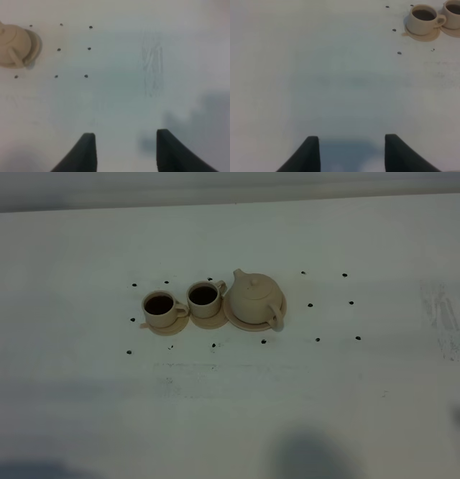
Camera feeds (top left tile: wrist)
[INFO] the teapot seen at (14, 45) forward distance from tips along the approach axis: 31.4 centimetres
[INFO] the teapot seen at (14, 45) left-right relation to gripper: Left
